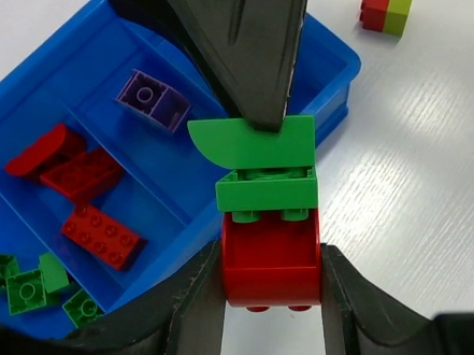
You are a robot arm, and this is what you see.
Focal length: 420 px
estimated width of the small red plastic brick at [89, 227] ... 31 mm
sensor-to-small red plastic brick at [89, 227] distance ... 350 mm
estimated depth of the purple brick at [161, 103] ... 346 mm
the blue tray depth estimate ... 349 mm
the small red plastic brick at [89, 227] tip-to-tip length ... 66 mm
